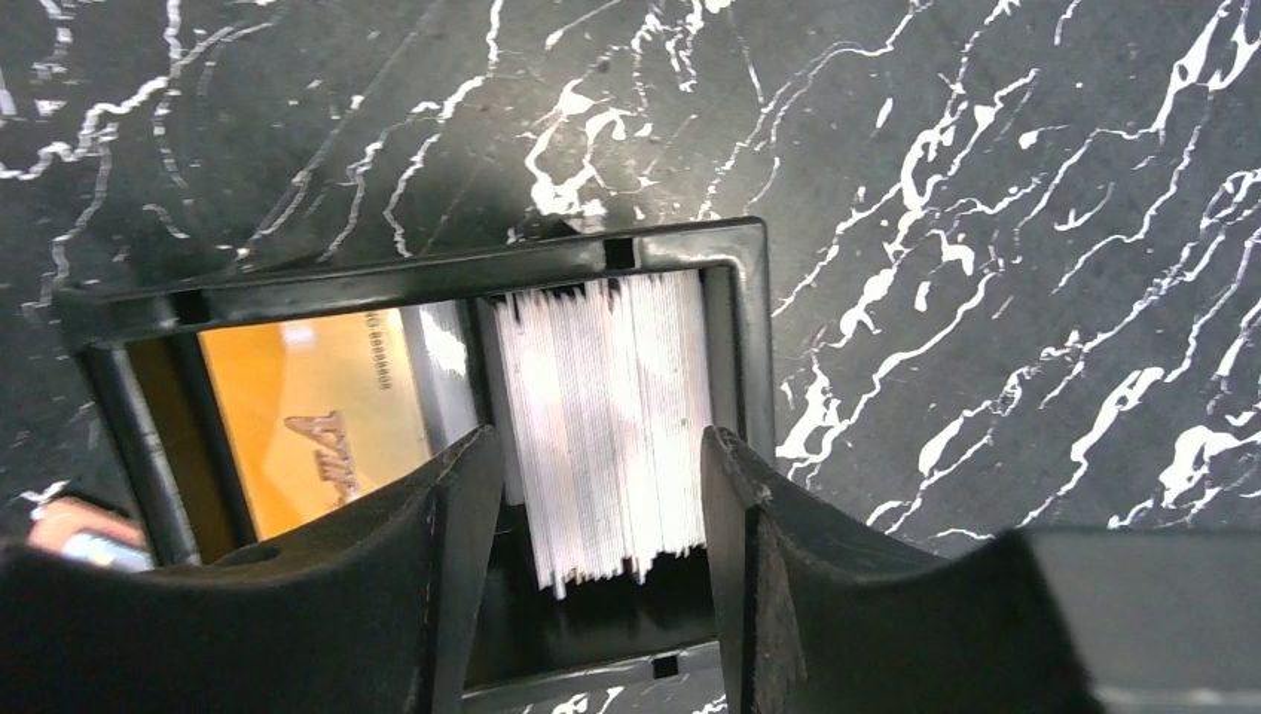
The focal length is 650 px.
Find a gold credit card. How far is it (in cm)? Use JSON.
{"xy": [313, 380], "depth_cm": 18.9}
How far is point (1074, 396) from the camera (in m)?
0.270
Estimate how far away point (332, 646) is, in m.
0.062
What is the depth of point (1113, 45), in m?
0.232
